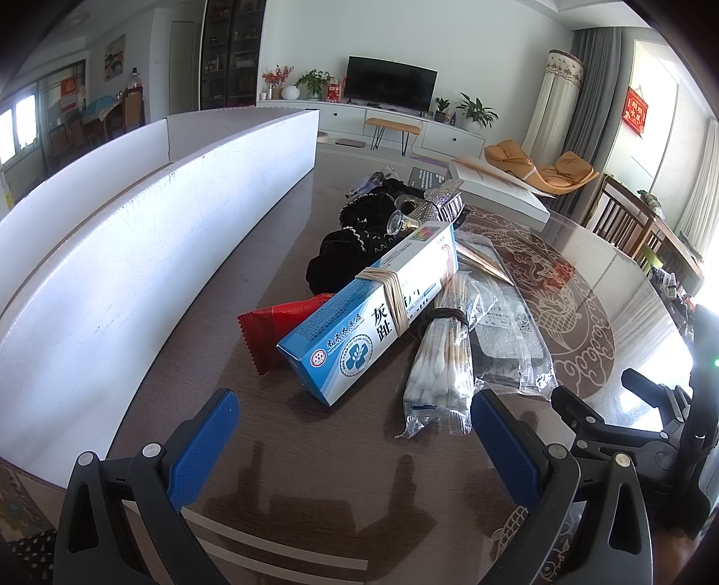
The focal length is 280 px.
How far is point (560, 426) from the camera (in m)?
0.16
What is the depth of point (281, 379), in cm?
16.4
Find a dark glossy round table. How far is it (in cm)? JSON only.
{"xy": [279, 495], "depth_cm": 11.7}
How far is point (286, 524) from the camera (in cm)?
10.7
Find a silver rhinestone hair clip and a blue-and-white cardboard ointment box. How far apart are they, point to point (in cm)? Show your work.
Silver rhinestone hair clip: at (443, 202), depth ≈ 23.9 cm
Blue-and-white cardboard ointment box: at (369, 310), depth ≈ 14.6 cm
Difference across the image ≈ 12.9 cm
Depth difference = 23.9 - 14.6 = 9.3 cm
Distance = √(difference across the image² + depth difference²) = √(12.9² + 9.3²) = 15.9 cm
